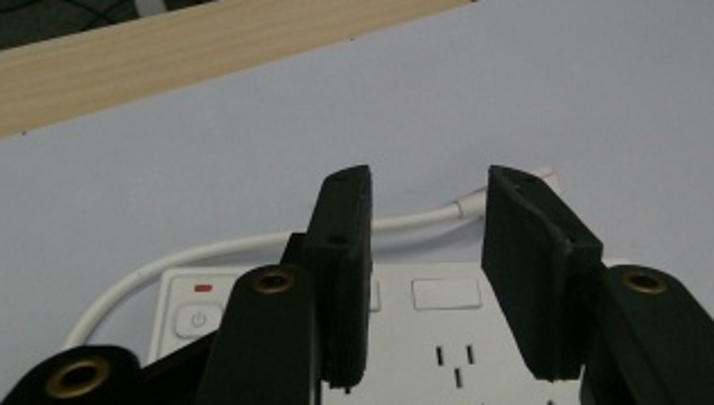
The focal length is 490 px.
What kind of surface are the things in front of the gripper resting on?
A plain, pale grey surface
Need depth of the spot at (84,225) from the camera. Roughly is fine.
~253 mm.
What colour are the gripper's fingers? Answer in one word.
Black
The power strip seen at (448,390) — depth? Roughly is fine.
~190 mm.
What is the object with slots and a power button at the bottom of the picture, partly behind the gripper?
It is a power strip with sockets and a switch.
